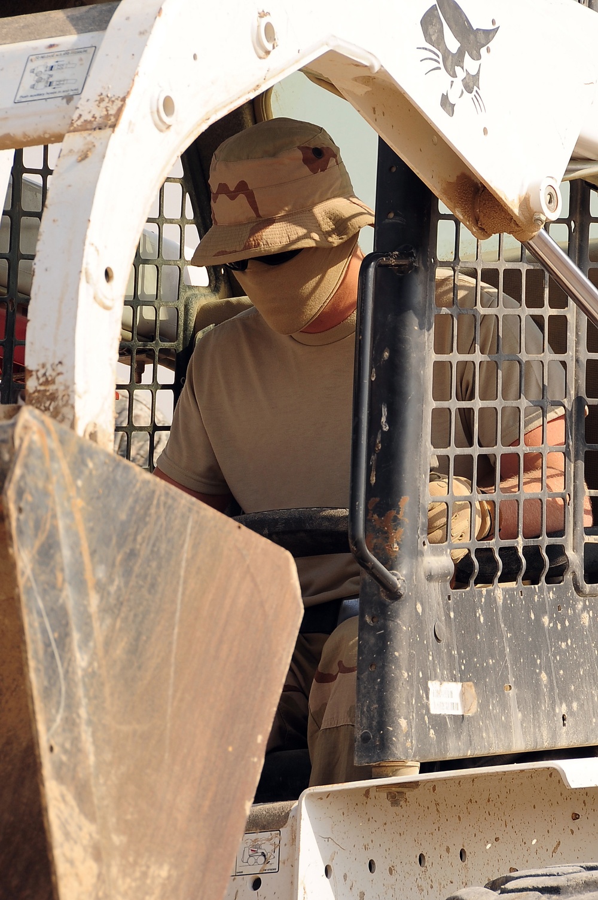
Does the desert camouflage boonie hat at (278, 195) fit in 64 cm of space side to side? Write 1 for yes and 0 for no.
1
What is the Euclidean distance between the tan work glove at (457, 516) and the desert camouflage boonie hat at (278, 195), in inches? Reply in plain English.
A string stretched from the tan work glove at (457, 516) to the desert camouflage boonie hat at (278, 195) would measure 30.9 in.
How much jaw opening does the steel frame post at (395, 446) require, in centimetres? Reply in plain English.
The real-world width of the steel frame post at (395, 446) is close to 9.2 cm.
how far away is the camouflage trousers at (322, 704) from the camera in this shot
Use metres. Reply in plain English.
From the viewpoint of this photo, the camouflage trousers at (322, 704) is 2.803 m away.
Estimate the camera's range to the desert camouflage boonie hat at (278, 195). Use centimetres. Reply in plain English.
The z-distance from the camera to the desert camouflage boonie hat at (278, 195) is 312.4 cm.
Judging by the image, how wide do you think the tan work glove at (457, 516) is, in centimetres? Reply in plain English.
The width across the tan work glove at (457, 516) works out to 12.2 cm.
